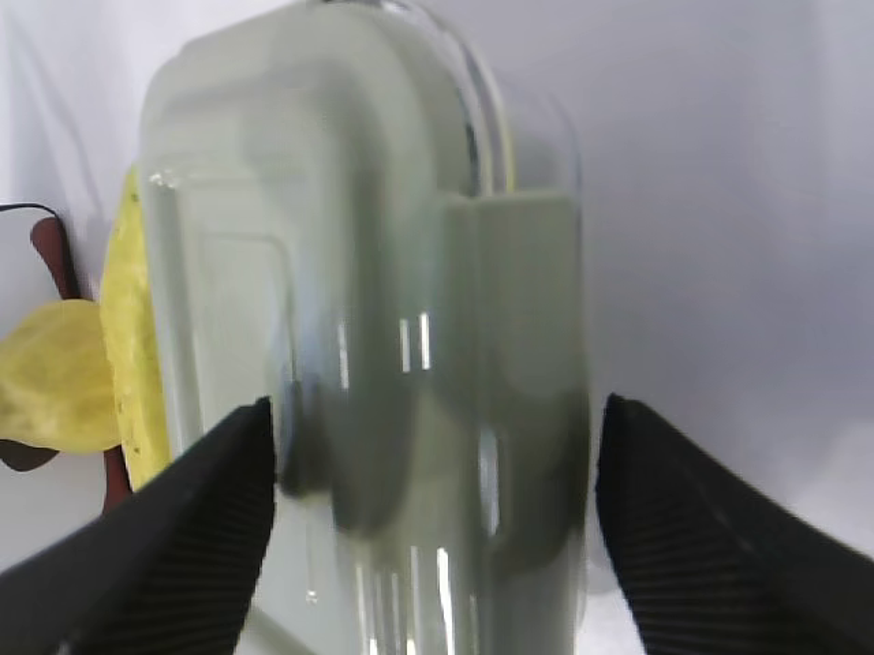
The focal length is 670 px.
How far across, left or right, is the lunch box @ column 370, row 329 from the jaws, in cm?
left by 1.0 cm

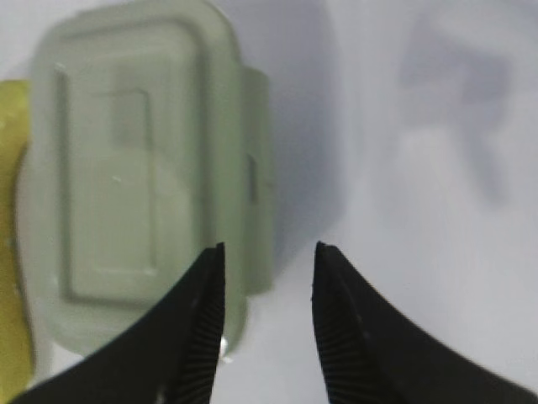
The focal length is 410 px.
How far across, left or right, is the banana @ column 10, row 210 from the jaws, in cm?
left by 15.5 cm

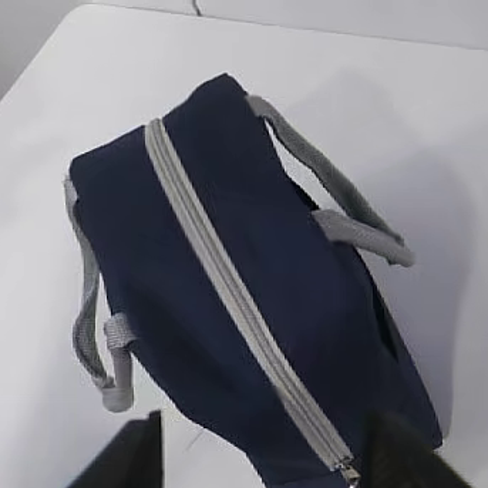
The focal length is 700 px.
How far across, left or right, is the grey zipper @ column 238, row 310 from the jaws, in cm?
left by 0.6 cm

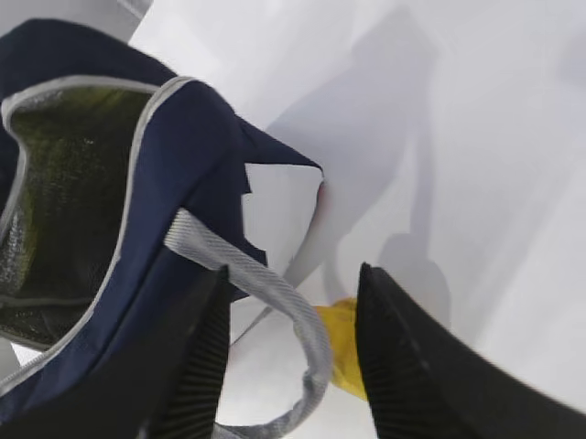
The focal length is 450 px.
How far across, left or right, is the pear @ column 341, row 344 from the jaws, in cm?
right by 3.3 cm

